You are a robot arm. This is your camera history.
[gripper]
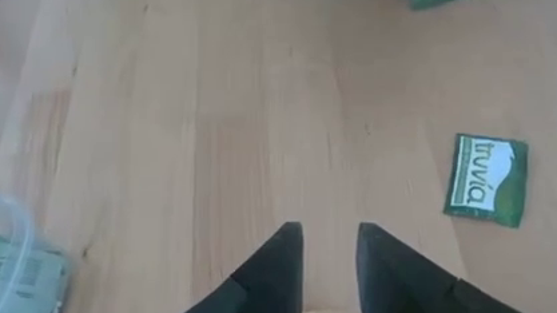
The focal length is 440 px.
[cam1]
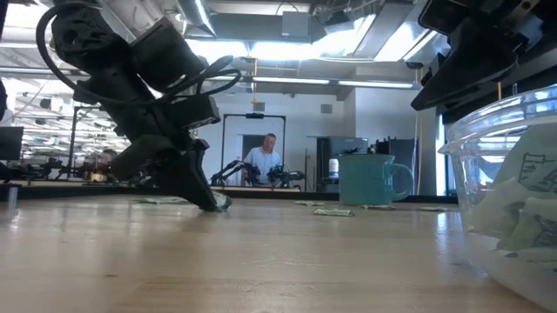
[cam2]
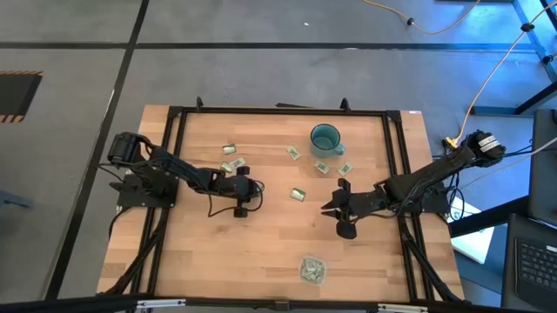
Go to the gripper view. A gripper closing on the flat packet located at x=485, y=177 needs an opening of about 38 mm.
